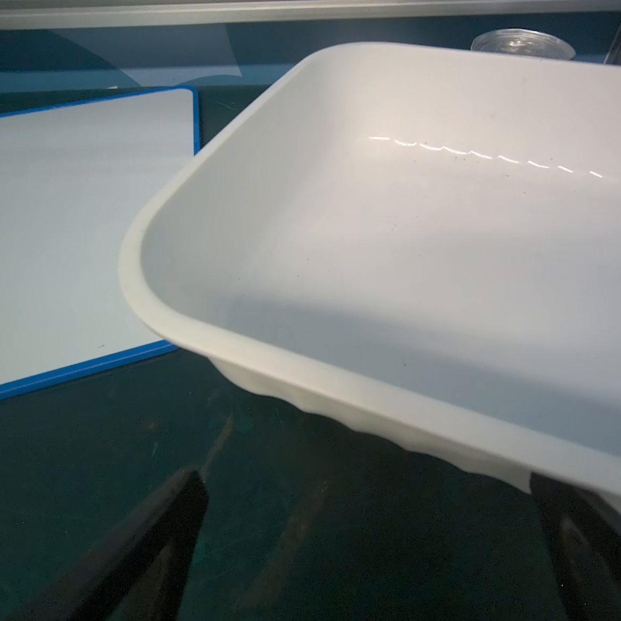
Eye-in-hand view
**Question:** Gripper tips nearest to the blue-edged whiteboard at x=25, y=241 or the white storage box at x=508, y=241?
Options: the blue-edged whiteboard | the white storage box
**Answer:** the white storage box

